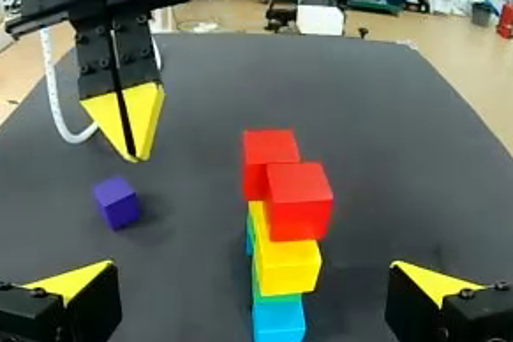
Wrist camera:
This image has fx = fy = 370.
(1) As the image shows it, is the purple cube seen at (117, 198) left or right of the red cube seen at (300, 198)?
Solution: left
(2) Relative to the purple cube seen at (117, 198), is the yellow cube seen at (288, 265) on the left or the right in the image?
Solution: right
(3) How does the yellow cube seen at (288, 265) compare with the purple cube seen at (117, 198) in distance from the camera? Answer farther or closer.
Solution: closer
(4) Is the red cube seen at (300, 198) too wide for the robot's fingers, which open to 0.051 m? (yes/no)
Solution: No
